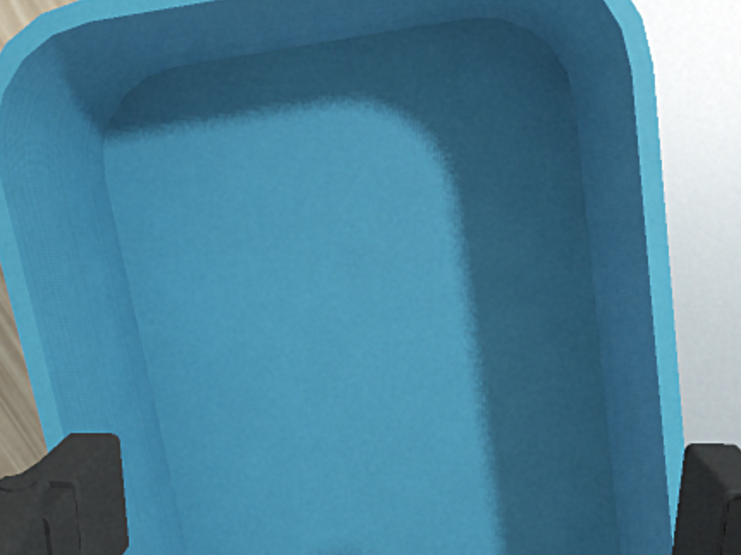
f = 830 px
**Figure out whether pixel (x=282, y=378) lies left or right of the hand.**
Pixel (x=282, y=378)? left.

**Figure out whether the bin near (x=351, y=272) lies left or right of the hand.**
The bin near (x=351, y=272)? left.

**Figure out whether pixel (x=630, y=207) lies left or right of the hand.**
Pixel (x=630, y=207)? right.

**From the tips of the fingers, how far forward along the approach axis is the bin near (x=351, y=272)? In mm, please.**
That'd be 118 mm.

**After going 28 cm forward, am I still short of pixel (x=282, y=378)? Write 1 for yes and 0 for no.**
0

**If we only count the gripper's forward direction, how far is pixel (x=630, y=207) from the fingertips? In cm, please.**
Approximately 6.7 cm.

